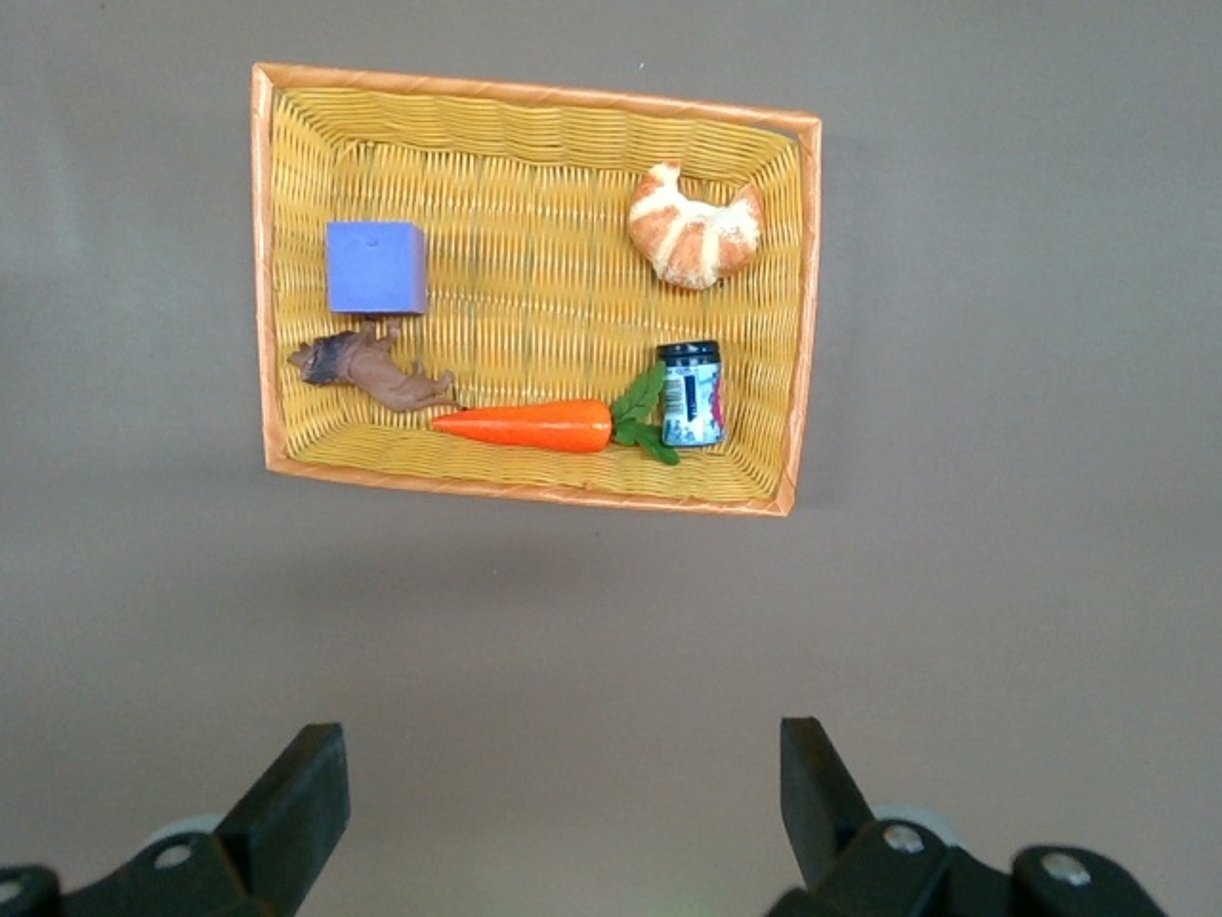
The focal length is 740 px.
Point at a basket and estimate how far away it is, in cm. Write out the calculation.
Position in the image: (516, 176)
Endpoints: (257, 269), (815, 316)
Apparent span = √((815 − 257)² + (316 − 269)²) = 560 px
True span ≈ 39.5 cm
Depth = focal length × true span ÷ apparent span = 740 × 39.5 ÷ 560 = 52.2 cm
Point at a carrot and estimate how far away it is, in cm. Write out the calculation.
Position in the image: (575, 425)
Endpoints: (434, 426), (611, 426)
Apparent span = 611 − 434 = 177 px
True span ≈ 14.0 cm
Depth = focal length × true span ÷ apparent span = 740 × 14.0 ÷ 177 = 58.5 cm
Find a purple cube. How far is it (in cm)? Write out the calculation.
Position in the image: (375, 258)
Endpoints: (327, 268), (426, 268)
Apparent span = 426 − 327 = 99 px
True span ≈ 6.8 cm
Depth = focal length × true span ÷ apparent span = 740 × 6.8 ÷ 99 = 50.8 cm
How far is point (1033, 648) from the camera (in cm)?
63.1
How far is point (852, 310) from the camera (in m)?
0.589
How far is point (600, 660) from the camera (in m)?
0.627
